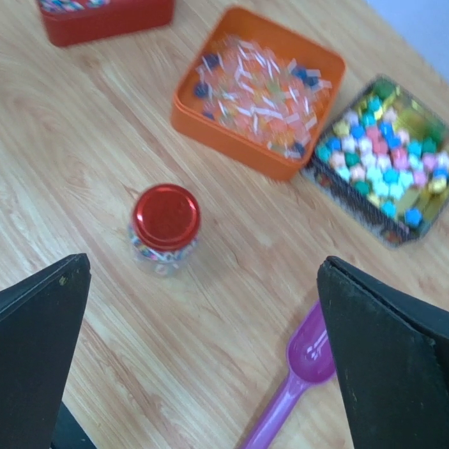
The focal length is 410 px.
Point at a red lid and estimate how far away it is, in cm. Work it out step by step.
Location: (167, 208)
Endpoints: (132, 217), (200, 217)
Size in the image = 200 - 132 = 68 px
True size ~ 6.0 cm
Distance from the camera = focal length * true size / size in the image = 410 * 6.0 / 68 = 36.2 cm
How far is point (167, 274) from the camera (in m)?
0.489
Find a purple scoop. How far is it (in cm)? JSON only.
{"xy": [312, 366], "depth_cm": 45.5}
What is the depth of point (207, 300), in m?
0.487
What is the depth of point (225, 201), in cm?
52.8
